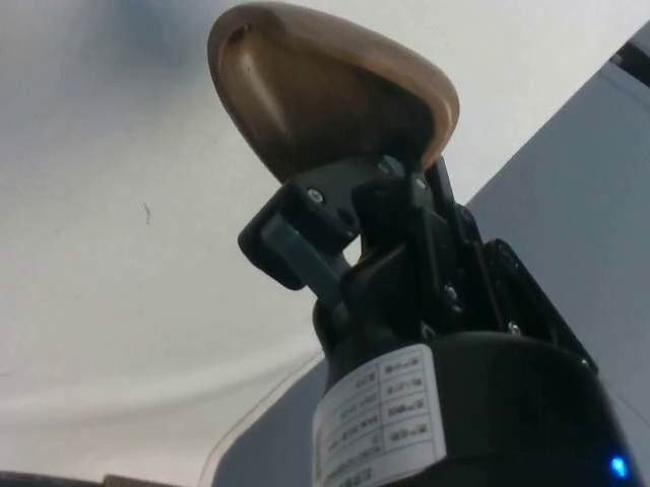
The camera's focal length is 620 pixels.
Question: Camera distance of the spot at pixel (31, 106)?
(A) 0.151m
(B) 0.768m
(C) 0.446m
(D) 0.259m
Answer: D

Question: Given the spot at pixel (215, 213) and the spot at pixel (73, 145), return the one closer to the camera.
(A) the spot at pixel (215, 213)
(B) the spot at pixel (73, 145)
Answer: B

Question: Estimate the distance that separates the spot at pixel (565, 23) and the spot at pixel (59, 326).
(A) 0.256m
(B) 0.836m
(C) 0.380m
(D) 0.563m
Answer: C

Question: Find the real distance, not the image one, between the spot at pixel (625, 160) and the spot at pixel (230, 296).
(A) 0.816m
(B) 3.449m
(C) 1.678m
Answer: A

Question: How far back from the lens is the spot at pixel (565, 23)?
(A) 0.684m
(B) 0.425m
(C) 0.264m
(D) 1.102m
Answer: B

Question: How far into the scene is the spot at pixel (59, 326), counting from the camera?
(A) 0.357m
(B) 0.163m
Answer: A

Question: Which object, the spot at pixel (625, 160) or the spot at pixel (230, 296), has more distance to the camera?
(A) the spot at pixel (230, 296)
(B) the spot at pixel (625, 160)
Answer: B

